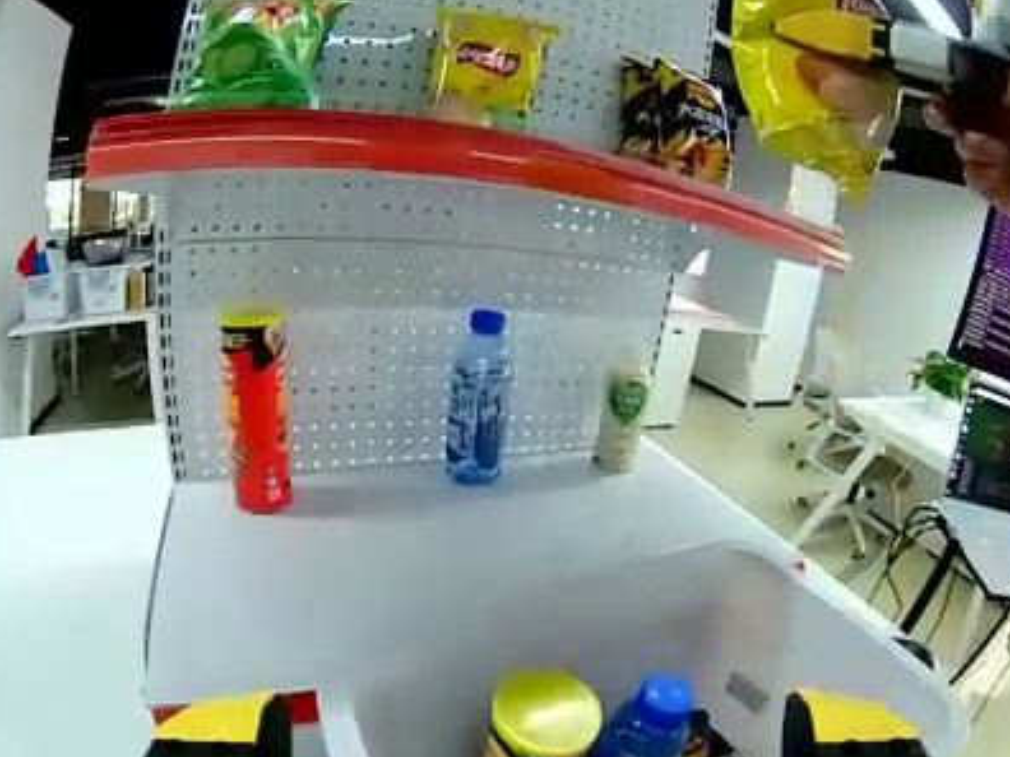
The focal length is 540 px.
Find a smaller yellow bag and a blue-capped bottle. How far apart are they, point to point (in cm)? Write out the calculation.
Smaller yellow bag: pixel (485, 59), depth ≈ 43.0 cm
Blue-capped bottle: pixel (480, 373), depth ≈ 60.4 cm
Offset in the image plane ≈ 29.8 cm
Depth offset = 60.4 − 43.0 = 17.4 cm
Distance = √(offset in the image plane² + depth offset²) = √(29.8² + 17.4²) = 34.5 cm
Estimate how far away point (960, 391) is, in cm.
212.2
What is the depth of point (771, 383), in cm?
439.5
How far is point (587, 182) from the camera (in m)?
0.344
